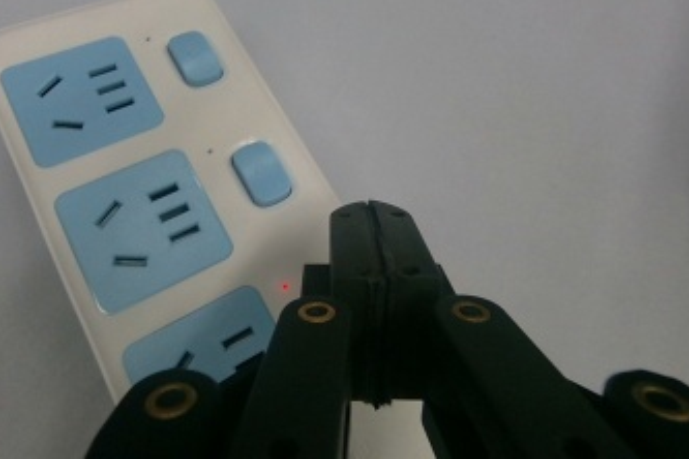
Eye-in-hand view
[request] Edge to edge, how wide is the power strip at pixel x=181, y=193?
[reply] The estimated width of the power strip at pixel x=181, y=193 is 0.069m.
